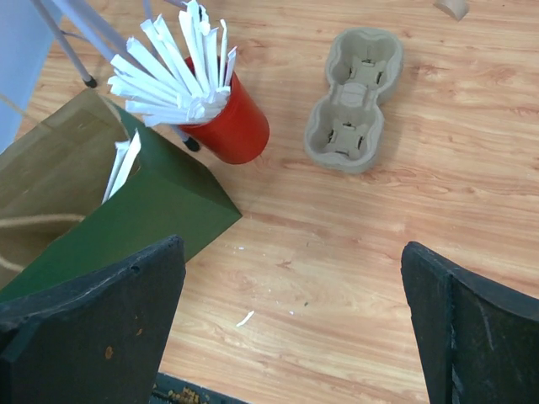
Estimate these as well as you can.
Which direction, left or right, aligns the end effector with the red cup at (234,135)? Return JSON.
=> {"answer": "left"}
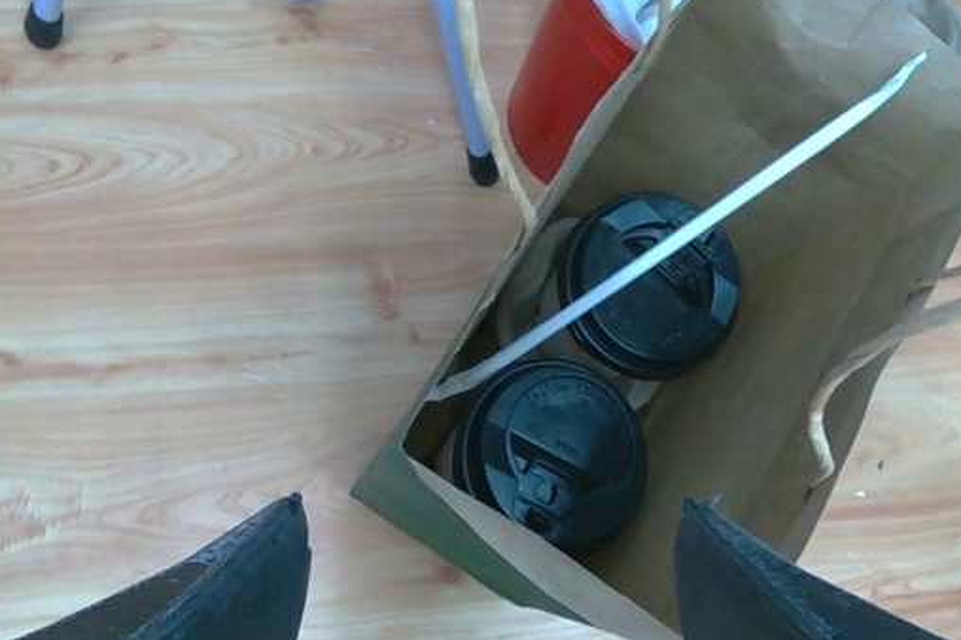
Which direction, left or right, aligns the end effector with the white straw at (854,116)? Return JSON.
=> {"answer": "right"}
